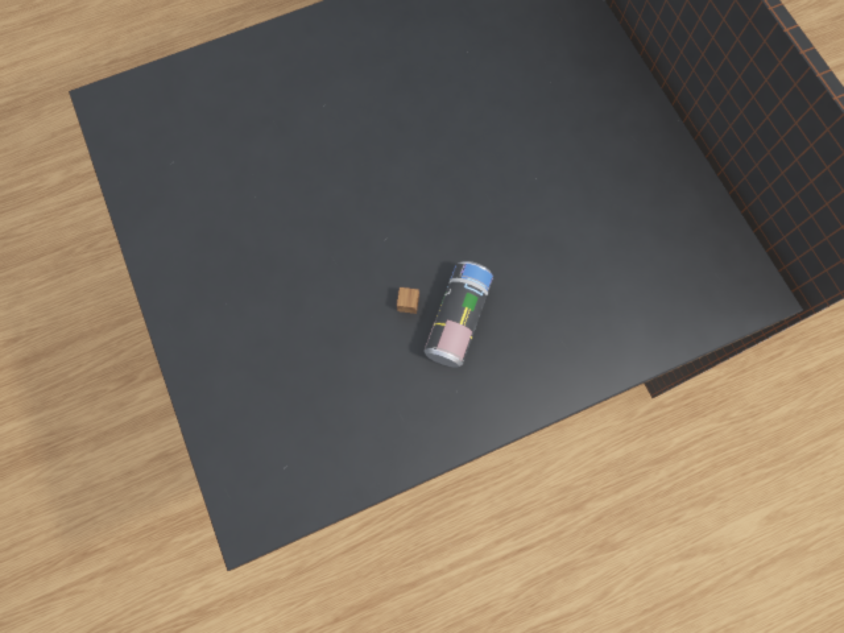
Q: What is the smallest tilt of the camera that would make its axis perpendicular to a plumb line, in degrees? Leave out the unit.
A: 73
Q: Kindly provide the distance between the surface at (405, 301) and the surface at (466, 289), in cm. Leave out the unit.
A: 8
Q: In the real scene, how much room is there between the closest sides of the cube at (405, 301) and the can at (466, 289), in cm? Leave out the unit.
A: 3
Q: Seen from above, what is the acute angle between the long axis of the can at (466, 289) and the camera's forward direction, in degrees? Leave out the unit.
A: 21
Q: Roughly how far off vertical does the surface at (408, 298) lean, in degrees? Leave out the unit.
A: 89
